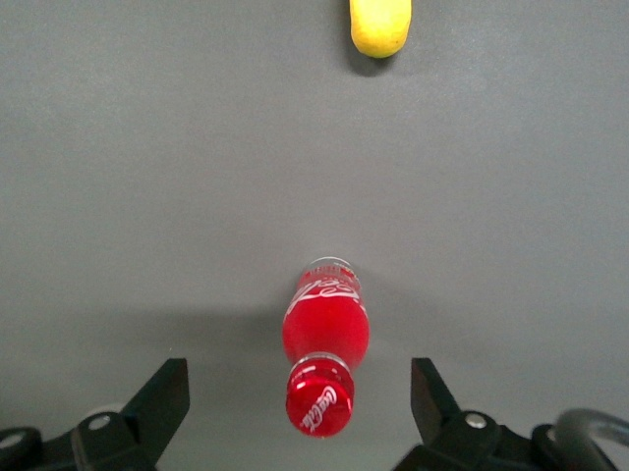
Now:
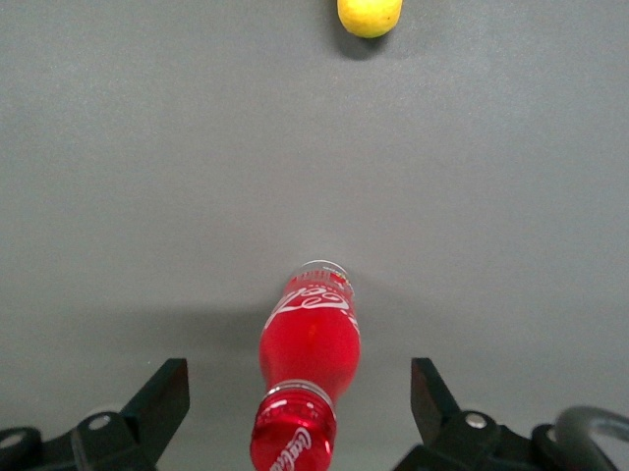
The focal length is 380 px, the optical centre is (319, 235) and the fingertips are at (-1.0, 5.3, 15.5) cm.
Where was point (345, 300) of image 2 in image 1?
[355, 291]
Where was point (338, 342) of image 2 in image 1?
[352, 326]
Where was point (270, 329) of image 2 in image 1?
[293, 314]
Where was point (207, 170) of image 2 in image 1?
[228, 173]
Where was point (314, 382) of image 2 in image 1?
[335, 354]
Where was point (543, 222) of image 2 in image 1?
[534, 225]
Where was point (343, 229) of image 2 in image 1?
[351, 229]
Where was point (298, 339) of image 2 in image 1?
[319, 320]
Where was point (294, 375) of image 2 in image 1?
[319, 348]
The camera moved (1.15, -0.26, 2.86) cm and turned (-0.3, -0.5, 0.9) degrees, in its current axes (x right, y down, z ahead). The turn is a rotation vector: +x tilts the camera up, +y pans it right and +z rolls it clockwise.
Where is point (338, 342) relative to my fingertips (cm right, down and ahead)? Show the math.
Match in image 1: (352, 326)
Lens distortion: small
Without the rotation = (352, 326) rotated by (0.3, 0.5, -0.9) degrees = (357, 323)
Parallax in x = 357 − 338 = 19 px
Pixels from centre = 357 − 319 = 38 px
Depth = (focal length × move right − pixels from centre × move ahead) ÷ parallax = (380 × 1.15 − 38 × 2.86) ÷ 19 = (437 − 108.68) ÷ 19 = 328.32 ÷ 19 = 17.3 cm
Right of the camera = (x − centre x) × depth ÷ focal length = (338 − 319) × 17.3 ÷ 380 = 0.9 cm
Down from the camera = (y − centre y) × depth ÷ focal length = (342 − 235) × 17.3 ÷ 380 = 4.9 cm
From the fingertips = (right, down, depth) − fingertips = (0.9, 4.9, 17.3) − (-1.0, 5.3, 15.5) = (1.9, -0.4, 1.8) cm
Between the fingers? no
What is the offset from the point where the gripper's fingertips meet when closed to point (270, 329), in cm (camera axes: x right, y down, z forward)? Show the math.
Match in image 1: (293, 314)
Lens distortion: small
Without the rotation = (293, 314) rotated by (0.3, 0.5, -0.9) degrees = (298, 312)
Parallax in x = 298 − 270 = 28 px
Pixels from centre = 298 − 319 = -21 px
Depth = (focal length × move right − pixels from centre × move ahead) ÷ parallax = (380 × 1.15 − (-21) × 2.86) ÷ 28 = (437 − (-60.06)) ÷ 28 = 497.06 ÷ 28 = 17.8 cm
Right of the camera = (x − centre x) × depth ÷ focal length = (270 − 319) × 17.8 ÷ 380 = -2.3 cm
Down from the camera = (y − centre y) × depth ÷ focal length = (329 − 235) × 17.8 ÷ 380 = 4.4 cm
From the fingertips = (right, down, depth) − fingertips = (-2.3, 4.4, 17.8) − (-1.0, 5.3, 15.5) = (-1.3, -0.9, 2.3) cm
Between the fingers? no
